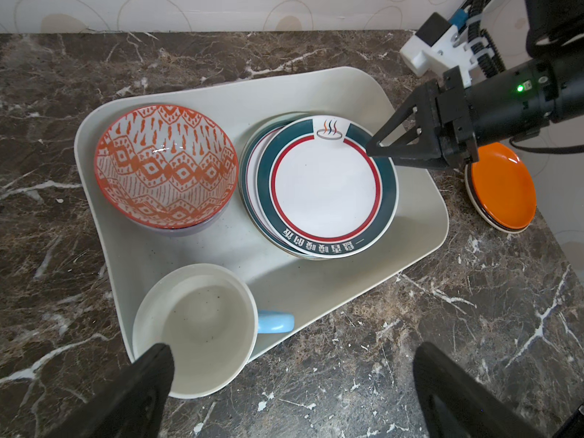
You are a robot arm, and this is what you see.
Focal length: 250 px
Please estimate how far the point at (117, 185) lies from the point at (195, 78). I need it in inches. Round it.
8 in
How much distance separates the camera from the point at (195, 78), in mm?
356 mm
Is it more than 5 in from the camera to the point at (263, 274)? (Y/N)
Y
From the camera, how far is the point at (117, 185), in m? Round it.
0.22 m
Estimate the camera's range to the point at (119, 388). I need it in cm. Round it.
7 cm
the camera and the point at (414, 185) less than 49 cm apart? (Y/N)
Y
